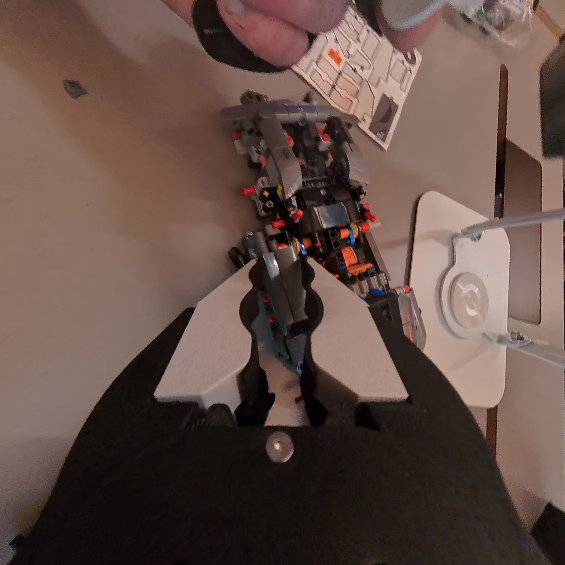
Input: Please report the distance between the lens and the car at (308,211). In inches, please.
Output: Close to 6 inches.
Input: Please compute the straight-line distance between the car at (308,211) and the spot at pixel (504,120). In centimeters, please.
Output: Close to 40 centimeters.
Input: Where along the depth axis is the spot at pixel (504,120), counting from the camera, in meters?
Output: Its depth is about 0.34 meters.
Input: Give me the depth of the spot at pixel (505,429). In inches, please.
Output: Approximately 11 inches.
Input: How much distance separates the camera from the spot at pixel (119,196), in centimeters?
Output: The camera is 16 centimeters from the spot at pixel (119,196).
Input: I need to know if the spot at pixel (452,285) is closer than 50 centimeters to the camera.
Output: Yes.
